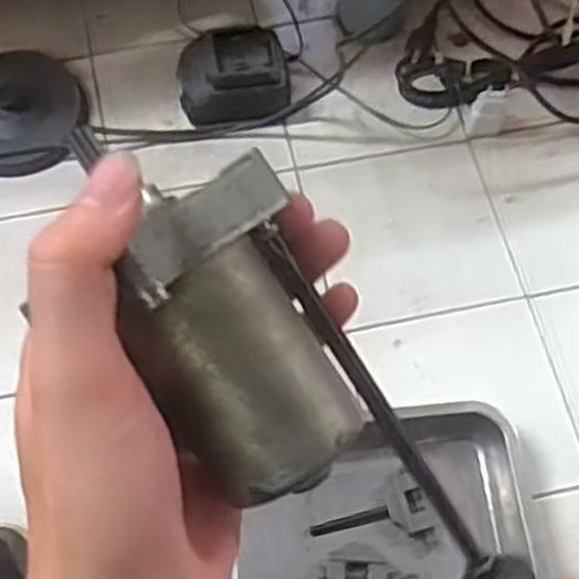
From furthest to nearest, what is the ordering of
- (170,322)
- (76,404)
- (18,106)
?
(18,106), (170,322), (76,404)

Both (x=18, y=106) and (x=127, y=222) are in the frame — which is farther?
(x=18, y=106)

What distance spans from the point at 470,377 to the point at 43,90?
1.789 ft

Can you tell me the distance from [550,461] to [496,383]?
3.54 inches

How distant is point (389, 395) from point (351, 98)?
336 millimetres

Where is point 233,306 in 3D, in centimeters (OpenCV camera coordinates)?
(-1.5, 0.5, 23.2)

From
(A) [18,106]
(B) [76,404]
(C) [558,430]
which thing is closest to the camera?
(B) [76,404]

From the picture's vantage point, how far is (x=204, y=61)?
0.90m

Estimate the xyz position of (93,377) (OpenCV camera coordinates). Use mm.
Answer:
(-48, 21, 202)

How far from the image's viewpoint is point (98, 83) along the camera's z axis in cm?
94.6

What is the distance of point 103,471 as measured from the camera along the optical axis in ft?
0.67

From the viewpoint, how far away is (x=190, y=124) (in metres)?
0.94

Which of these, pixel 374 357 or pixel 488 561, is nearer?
pixel 488 561

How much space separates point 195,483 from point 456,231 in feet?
2.27

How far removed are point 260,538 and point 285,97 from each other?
465 mm

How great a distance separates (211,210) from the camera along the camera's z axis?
23.0 centimetres

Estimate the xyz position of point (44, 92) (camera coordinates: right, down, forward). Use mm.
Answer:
(-266, -213, 912)

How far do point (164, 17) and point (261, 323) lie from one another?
0.82m

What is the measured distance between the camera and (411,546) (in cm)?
74.8

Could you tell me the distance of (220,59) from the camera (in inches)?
35.15

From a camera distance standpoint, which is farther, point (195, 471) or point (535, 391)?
point (535, 391)

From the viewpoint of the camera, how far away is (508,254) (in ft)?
2.90

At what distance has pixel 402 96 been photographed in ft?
3.16
